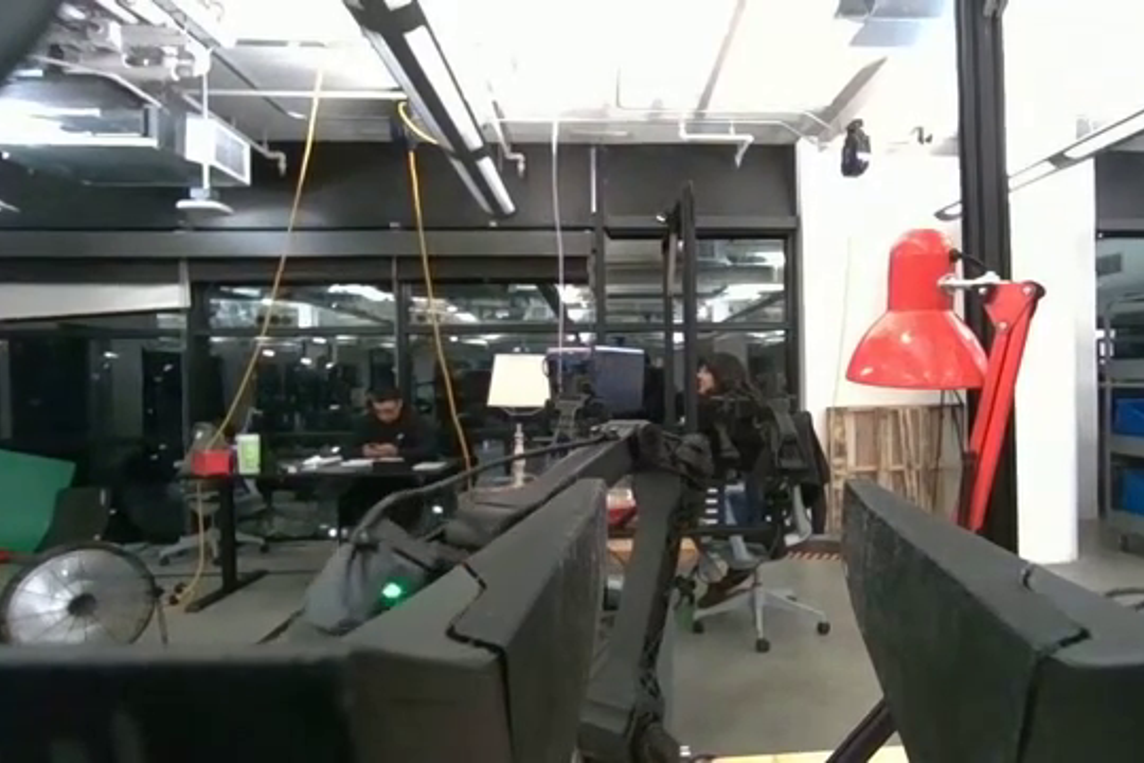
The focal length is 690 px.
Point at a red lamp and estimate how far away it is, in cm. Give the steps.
Pixel: (918, 352)
Opposite edges: (853, 354), (1013, 396)
Apparent size = √((1013 - 853)² + (396 - 354)²) = 165 px
Physical size ≈ 13.5 cm
Depth = focal length × physical size / apparent size = 690 × 13.5 / 165 = 56.5 cm
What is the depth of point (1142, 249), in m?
4.939
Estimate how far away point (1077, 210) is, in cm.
440.9
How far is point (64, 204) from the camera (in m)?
4.854
